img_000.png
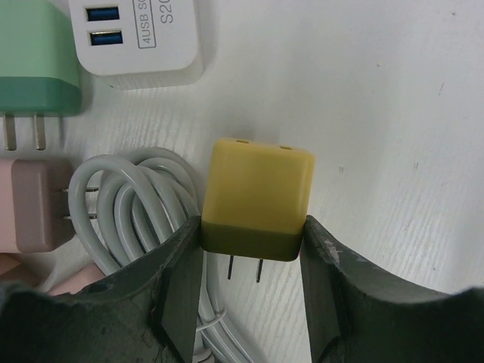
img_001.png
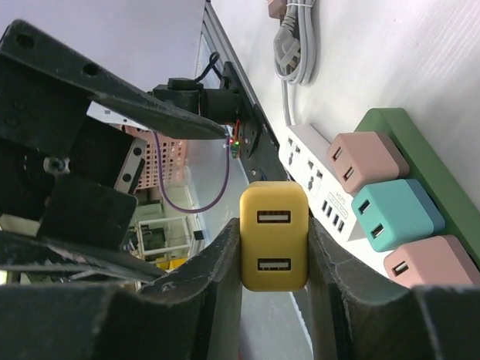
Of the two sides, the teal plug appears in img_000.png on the left.
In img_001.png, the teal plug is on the right.
